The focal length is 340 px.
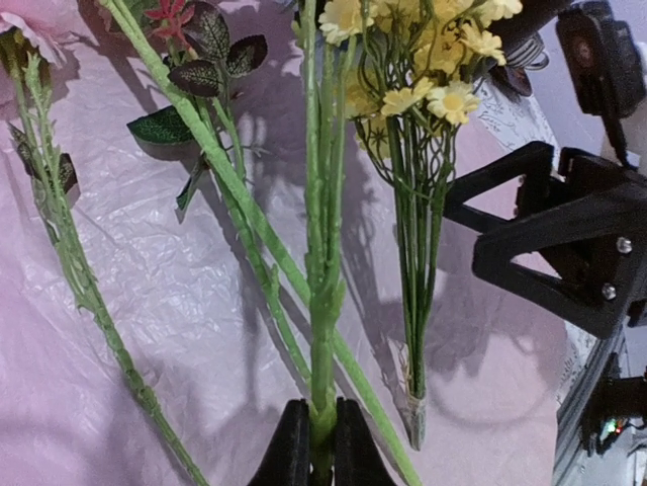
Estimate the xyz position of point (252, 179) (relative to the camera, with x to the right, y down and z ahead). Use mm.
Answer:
(-36, -31, 179)

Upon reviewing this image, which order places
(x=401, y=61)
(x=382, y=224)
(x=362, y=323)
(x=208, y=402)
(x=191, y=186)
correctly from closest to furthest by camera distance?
(x=401, y=61) → (x=208, y=402) → (x=191, y=186) → (x=362, y=323) → (x=382, y=224)

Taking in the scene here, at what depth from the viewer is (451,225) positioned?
24.6 centimetres

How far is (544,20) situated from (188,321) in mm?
355

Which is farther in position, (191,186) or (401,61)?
(191,186)

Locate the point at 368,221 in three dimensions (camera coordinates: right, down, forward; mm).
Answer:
(29, -10, 208)

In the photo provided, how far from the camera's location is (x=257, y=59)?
0.527 feet

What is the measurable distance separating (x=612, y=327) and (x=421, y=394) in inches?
4.15

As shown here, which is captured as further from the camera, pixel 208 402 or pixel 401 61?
pixel 208 402

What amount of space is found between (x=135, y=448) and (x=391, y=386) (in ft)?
0.455

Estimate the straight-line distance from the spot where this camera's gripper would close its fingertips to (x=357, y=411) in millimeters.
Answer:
16

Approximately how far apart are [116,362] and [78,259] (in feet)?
0.156

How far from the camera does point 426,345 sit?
0.204m

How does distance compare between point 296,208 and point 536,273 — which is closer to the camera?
point 536,273

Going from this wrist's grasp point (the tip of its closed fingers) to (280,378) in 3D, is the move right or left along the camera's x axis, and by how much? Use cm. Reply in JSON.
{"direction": "left", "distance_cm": 2.0}

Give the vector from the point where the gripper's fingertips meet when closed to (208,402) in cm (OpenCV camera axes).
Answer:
(-5.0, 2.1, 4.3)

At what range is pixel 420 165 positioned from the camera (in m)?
0.134

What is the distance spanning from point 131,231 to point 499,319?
0.265 m

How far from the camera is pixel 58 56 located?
13.9 cm

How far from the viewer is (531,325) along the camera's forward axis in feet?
0.899

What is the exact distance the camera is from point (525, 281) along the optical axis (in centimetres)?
11.8

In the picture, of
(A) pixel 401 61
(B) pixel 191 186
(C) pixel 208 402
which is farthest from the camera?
(B) pixel 191 186

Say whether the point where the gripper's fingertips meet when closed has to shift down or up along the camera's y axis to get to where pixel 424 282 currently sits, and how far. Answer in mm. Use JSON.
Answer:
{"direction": "up", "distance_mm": 31}

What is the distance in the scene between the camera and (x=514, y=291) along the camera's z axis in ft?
0.397

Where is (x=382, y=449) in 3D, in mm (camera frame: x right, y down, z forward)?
(35, 119, 169)

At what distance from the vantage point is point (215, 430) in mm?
133

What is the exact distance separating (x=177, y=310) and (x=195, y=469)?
0.073 metres
